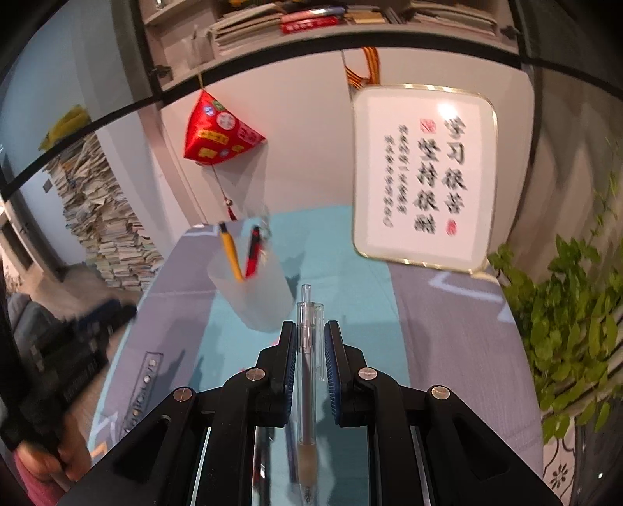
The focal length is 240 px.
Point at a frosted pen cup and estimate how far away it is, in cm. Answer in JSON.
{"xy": [253, 292], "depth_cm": 23.0}
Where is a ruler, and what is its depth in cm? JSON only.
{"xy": [142, 389], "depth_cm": 23.8}
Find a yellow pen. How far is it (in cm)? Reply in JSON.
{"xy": [230, 253], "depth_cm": 25.7}
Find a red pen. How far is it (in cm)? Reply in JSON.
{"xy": [253, 253], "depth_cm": 25.9}
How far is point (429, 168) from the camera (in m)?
0.254
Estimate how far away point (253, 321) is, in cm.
26.8
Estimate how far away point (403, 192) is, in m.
0.281
